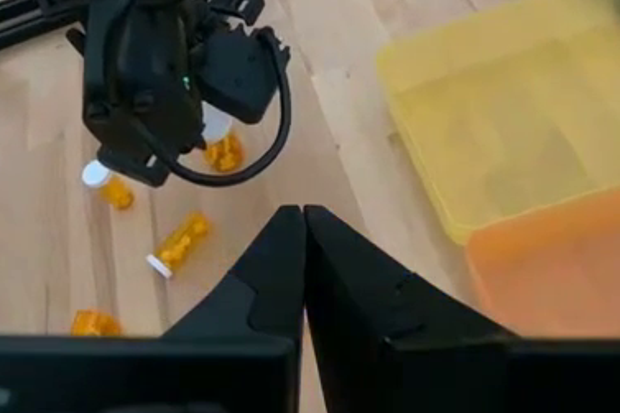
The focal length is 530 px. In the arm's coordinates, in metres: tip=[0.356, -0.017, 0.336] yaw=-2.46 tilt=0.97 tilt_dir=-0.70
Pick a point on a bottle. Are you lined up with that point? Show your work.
Bottle: at (107, 188)
Where the gripper would land if lowered vertically: (388, 409)
Offset right in the image: about -0.229 m
Offset up in the image: about 0.187 m
Image right, in the arm's axes = (cos(yaw), sin(yaw)) = (cos(-2.46), sin(-2.46)) = (-0.777, -0.630)
Image up, in the arm's axes = (-sin(yaw), cos(yaw)) = (0.630, -0.777)
Move = offset right * image right + offset up * image up = -0.229 * (-0.777, -0.630) + 0.187 * (0.630, -0.777) = (0.296, -0.001) m
Goal = tip + move = (0.356, -0.017) + (0.296, -0.001) = (0.652, -0.018) m
Length of the move = sqrt(0.296^2 + (-0.001)^2) = 0.296 m
Lined up (within 0.02 m)? 0.296 >= 0.02, so no
